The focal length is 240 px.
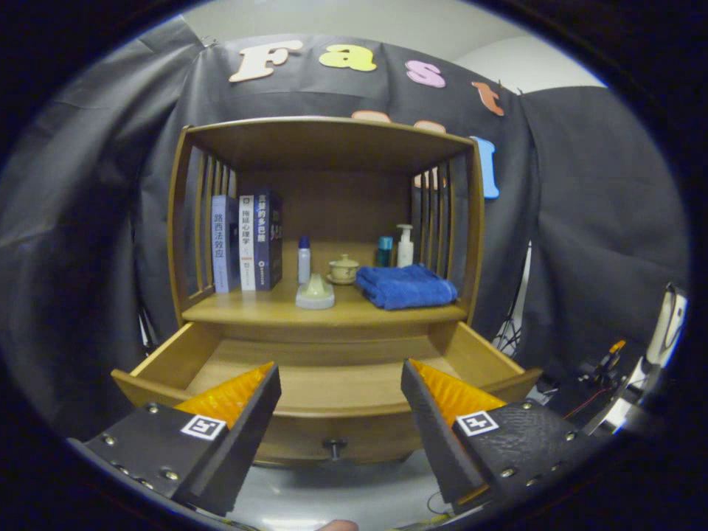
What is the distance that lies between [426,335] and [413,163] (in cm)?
50.2

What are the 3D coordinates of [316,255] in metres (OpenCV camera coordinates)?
(-0.111, -0.035, 0.714)

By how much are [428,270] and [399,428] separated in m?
0.41

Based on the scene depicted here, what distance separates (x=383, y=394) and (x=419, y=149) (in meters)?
0.55

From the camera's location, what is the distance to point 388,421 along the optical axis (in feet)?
0.63

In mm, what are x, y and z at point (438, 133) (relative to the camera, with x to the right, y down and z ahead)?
(159, -283, 365)

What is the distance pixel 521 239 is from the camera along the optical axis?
0.89 meters

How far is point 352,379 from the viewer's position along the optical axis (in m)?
0.38

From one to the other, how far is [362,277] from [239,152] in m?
0.45

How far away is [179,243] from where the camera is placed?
33.2 cm

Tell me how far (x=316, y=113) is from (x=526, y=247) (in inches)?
42.29

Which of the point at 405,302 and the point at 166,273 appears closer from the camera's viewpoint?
the point at 405,302

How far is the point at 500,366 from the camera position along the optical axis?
11.25 inches

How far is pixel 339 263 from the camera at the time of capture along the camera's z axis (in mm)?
619

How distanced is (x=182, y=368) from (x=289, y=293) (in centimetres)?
29.9

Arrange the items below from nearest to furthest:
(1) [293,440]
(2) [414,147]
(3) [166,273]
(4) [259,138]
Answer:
(1) [293,440] < (4) [259,138] < (2) [414,147] < (3) [166,273]

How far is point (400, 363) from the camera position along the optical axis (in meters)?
0.43

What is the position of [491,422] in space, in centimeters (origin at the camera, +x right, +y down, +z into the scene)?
(5.3, 6.6, 6.0)

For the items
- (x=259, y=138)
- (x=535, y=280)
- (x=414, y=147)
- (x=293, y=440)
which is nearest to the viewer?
(x=293, y=440)

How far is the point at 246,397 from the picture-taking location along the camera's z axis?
93 mm

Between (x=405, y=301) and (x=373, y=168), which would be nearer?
(x=405, y=301)

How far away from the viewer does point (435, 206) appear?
589mm

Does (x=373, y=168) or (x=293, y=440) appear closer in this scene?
(x=293, y=440)
